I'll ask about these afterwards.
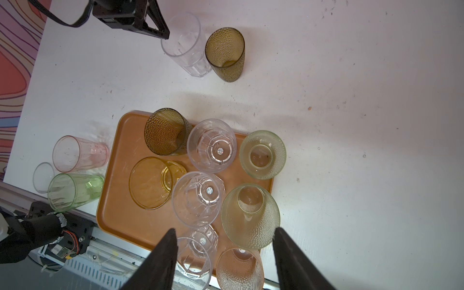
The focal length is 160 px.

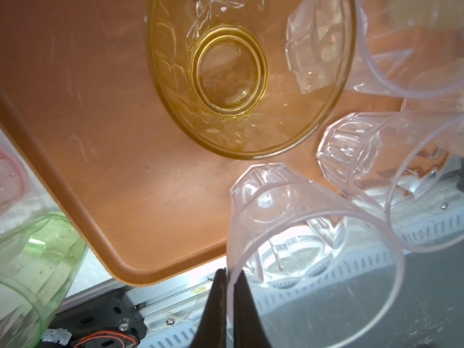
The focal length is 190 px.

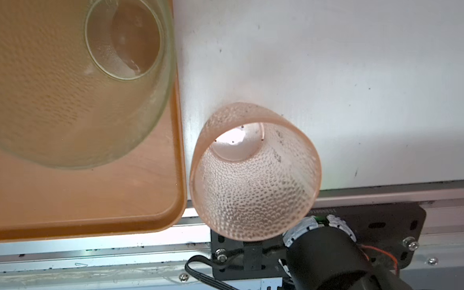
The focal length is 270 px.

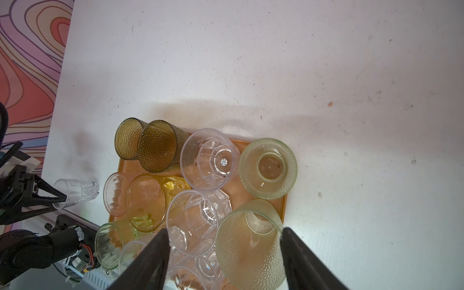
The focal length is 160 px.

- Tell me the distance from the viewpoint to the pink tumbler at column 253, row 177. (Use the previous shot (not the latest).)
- Relative to the camera, the pink tumbler at column 253, row 177 sits at a depth of 0.216 m.
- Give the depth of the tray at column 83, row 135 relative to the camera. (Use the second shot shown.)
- The range from the camera to the tray at column 83, row 135 is 0.160 m.
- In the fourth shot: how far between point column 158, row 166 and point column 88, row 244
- The direct distance between point column 158, row 166 and point column 88, row 244 works out to 0.340 m.
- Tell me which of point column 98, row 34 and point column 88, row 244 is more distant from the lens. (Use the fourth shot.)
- Given point column 98, row 34 and point column 88, row 244, the farther one from the lens is point column 98, row 34.
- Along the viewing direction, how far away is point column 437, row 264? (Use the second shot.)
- The distance between the lens and point column 437, row 264 is 0.273 m.
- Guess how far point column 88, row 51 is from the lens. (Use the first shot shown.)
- Looking through the camera, point column 88, row 51 is about 0.459 m away.
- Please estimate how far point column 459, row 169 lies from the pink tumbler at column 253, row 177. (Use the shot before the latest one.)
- The segment joining point column 459, row 169 and the pink tumbler at column 253, row 177 has a length of 0.190 m.
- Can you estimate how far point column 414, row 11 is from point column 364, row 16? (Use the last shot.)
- The real-world distance between point column 364, row 16 and point column 414, row 11 is approximately 0.058 m.
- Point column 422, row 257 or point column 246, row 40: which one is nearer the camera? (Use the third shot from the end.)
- Comparing point column 422, row 257 with point column 246, row 40, the nearer to the camera is point column 246, row 40.
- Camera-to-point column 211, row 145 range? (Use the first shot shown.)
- Point column 211, row 145 appears at a camera distance of 0.344 m.
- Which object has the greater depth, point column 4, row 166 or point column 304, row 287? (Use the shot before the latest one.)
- Of the pair point column 4, row 166 and point column 304, row 287, the one farther out is point column 4, row 166.
